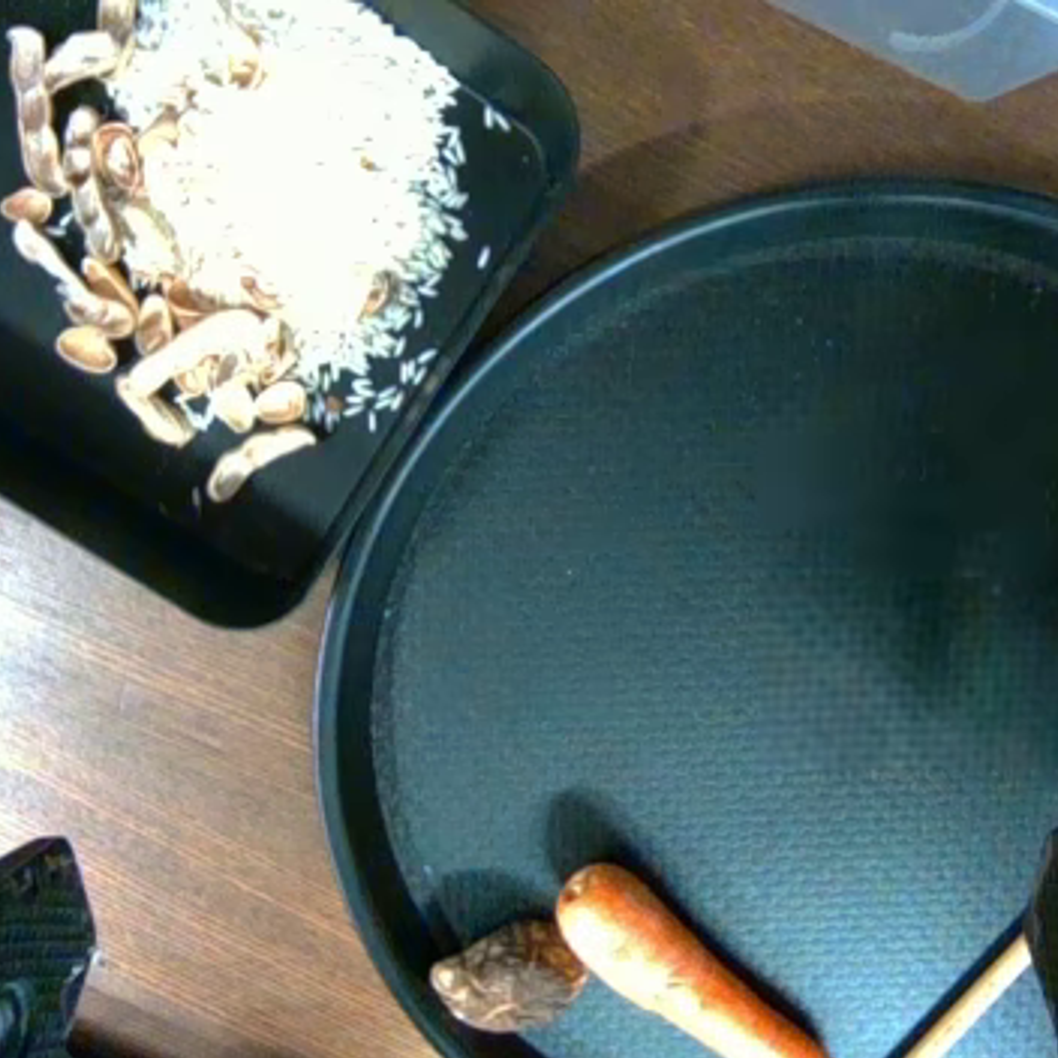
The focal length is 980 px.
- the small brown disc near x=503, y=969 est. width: 1.8 inches.
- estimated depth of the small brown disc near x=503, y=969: 13.2 inches.
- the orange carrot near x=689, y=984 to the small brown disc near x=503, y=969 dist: 2.5 inches.
